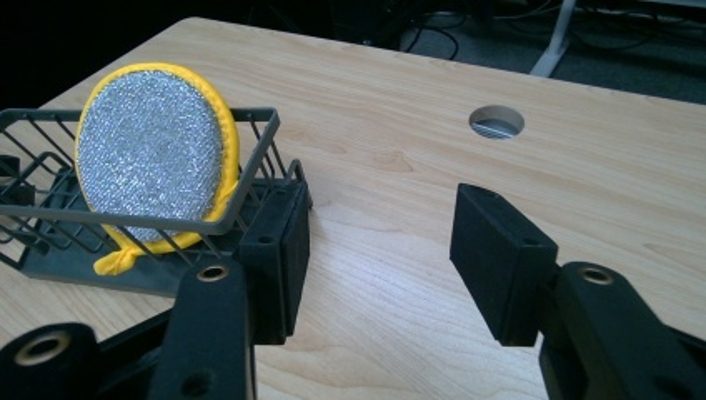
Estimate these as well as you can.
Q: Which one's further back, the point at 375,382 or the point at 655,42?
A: Of the point at 375,382 and the point at 655,42, the one sitting further away is the point at 655,42.
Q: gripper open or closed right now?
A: The gripper is open, with a wide gap between its two fingers.
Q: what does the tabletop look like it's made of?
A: light wood or wood-look laminate
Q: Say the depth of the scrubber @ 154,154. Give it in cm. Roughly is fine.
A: Relative to the camera, the scrubber @ 154,154 sits at a depth of 22cm.
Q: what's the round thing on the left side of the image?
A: It's a round scrubbing sponge with a silvery face and yellow trim.
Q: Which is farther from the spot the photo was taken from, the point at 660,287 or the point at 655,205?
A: Comparing the point at 660,287 with the point at 655,205, the object at greater depth is the point at 655,205.
